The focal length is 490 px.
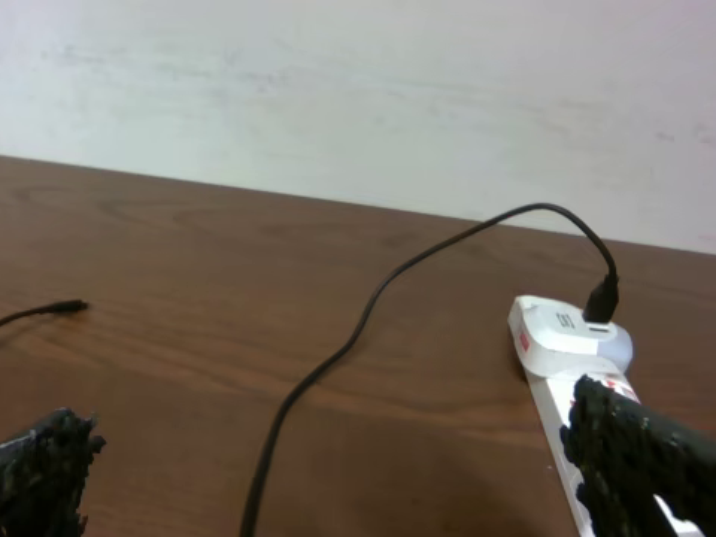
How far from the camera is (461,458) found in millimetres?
305

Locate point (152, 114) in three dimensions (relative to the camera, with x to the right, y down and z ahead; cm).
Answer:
(-25.7, -19.3, 58.2)

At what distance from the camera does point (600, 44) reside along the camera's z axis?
0.516 m

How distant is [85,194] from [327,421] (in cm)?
43.3

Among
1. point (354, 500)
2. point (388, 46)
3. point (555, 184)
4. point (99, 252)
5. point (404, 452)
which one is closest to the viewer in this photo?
point (354, 500)

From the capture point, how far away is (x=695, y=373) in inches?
16.20

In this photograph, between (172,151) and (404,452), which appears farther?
(172,151)

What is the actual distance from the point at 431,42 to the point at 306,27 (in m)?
0.136

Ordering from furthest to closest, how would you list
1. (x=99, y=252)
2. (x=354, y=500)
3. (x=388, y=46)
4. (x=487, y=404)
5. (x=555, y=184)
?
1. (x=555, y=184)
2. (x=388, y=46)
3. (x=99, y=252)
4. (x=487, y=404)
5. (x=354, y=500)

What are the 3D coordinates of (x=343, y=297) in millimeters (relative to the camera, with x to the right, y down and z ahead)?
(-14, 26, 439)

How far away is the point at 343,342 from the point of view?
38.5 centimetres

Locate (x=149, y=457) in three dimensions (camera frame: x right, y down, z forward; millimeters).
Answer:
(-122, 110, 272)

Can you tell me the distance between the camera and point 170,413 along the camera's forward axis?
30.0 centimetres

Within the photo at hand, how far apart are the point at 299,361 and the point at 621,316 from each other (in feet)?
1.013

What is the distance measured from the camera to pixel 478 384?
0.365 meters

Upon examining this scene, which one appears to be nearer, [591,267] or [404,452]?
[404,452]

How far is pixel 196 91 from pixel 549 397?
49.6 centimetres

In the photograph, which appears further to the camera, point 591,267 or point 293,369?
point 591,267

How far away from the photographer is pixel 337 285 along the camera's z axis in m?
0.455

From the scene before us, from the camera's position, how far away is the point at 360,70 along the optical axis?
542mm

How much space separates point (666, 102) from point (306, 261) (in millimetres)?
419

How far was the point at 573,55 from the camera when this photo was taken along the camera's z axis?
0.522m

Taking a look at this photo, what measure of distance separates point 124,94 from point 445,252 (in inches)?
17.04
